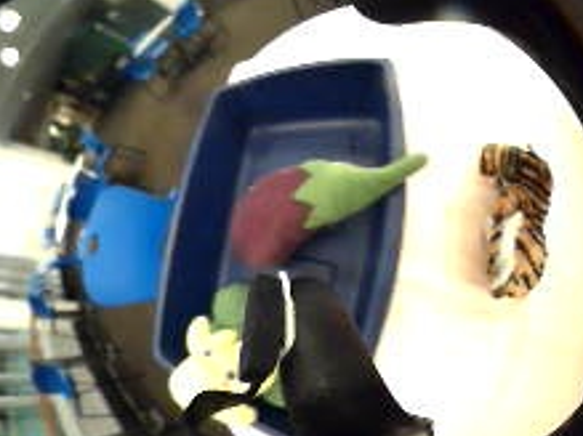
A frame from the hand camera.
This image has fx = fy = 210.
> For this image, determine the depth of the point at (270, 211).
24.1 centimeters
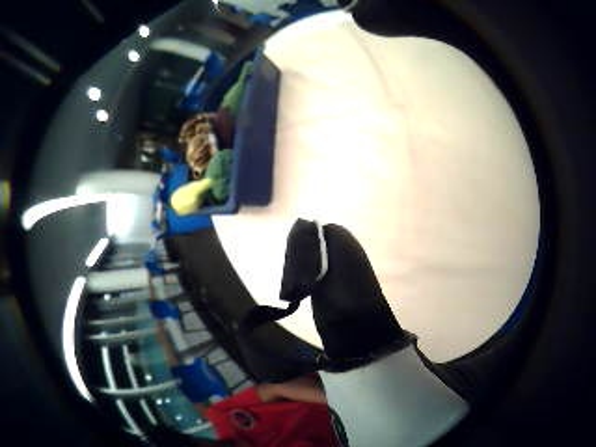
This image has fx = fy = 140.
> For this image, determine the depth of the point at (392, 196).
14.7 centimeters
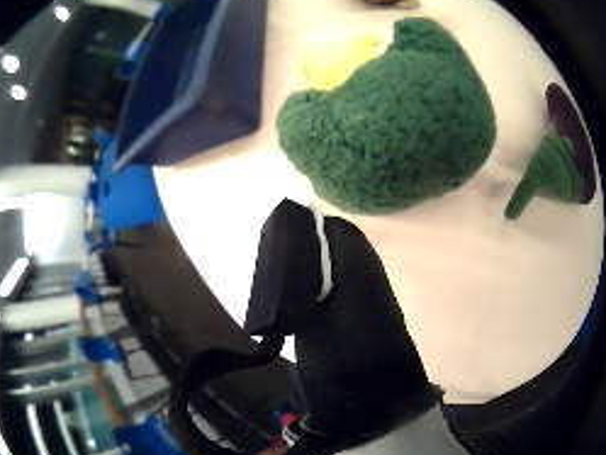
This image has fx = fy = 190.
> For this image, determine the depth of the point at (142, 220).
52.5 centimeters
